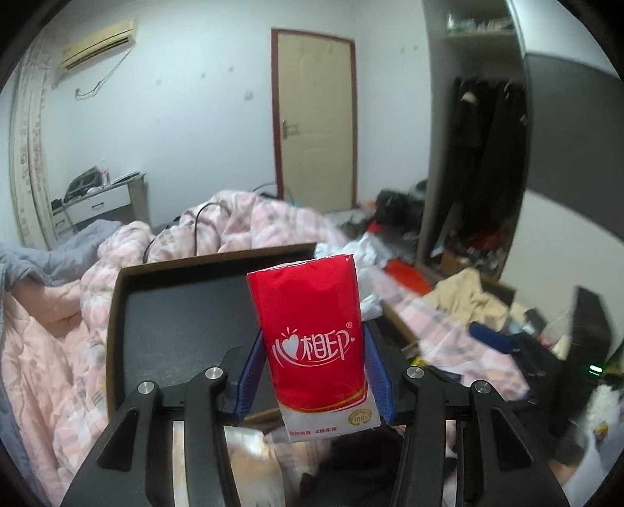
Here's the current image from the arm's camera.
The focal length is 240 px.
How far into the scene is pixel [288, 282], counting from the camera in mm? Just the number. 101
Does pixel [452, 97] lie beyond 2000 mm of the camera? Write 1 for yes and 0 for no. 0
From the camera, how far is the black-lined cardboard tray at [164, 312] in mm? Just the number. 227
